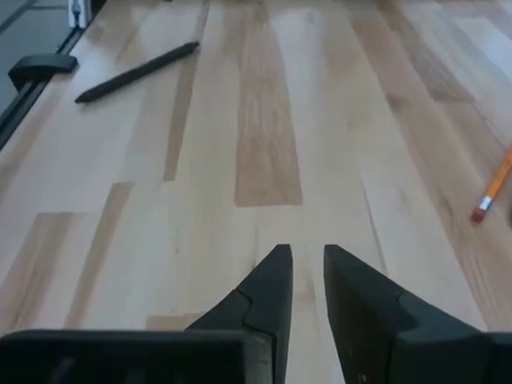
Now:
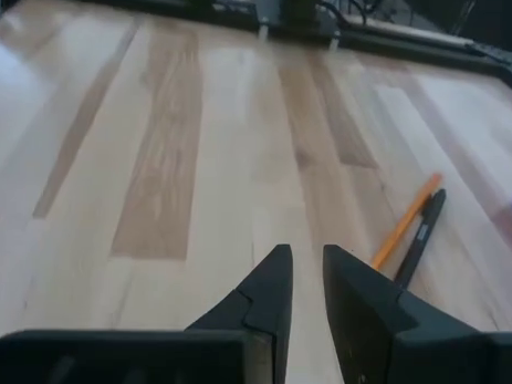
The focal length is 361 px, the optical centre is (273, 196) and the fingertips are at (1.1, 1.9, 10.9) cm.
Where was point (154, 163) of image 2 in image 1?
[254, 123]
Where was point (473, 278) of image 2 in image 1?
out of view
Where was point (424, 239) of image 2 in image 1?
out of view
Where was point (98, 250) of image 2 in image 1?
[224, 203]
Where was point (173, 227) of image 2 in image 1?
[284, 177]
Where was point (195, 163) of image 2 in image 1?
[290, 118]
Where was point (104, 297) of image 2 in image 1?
[237, 240]
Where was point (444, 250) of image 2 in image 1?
out of view
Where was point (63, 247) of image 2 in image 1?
[194, 203]
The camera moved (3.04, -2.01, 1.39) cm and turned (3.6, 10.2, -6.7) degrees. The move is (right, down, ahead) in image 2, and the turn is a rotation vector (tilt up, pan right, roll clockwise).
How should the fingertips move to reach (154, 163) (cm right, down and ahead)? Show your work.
Same point in image 1: (254, 123)
Lens distortion: small
With the camera's turn undone = (254, 123) rotated by (-3.6, -10.2, 6.7) degrees = (196, 139)
Shift in x = 196 − 154 = 42 px
Pixels from centre = 196 − 273 = -77 px
Depth = (focal length × move right − pixels from centre × move ahead) / shift = (361 × 3.04 − (-77) × 1.39) / 42 = (1097.44 − (-107.03)) / 42 = 1204.47 / 42 = 28.7 cm
Right of the camera = (x − centre x) × depth / focal length = (154 − 273) × 28.7 / 361 = -9.5 cm
Down from the camera = (y − centre y) × depth / focal length = (163 − 196) × 28.7 / 361 = -2.6 cm
Offset = (right, down, depth) − fingertips = (-9.5, -2.6, 28.7) − (1.1, 1.9, 10.9) = (-10.6, -4.5, 17.8) cm
Would closing now pinch that exact spot? no
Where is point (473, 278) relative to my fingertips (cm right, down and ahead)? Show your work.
Same point in image 1: out of view, so can't triangulate
Estimated depth ≈ 26.7 cm
Right of the camera = (x − centre x) × depth / focal length = (473 − 273) × 26.7 / 361 = 14.8 cm
Down from the camera = (y − centre y) × depth / focal length = (278 − 196) × 26.7 / 361 = 6.1 cm
Offset = (right, down, depth) − fingertips = (14.8, 6.1, 26.7) − (1.1, 1.9, 10.9) = (13.7, 4.2, 15.8) cm
Would closing now pinch that exact spot? no
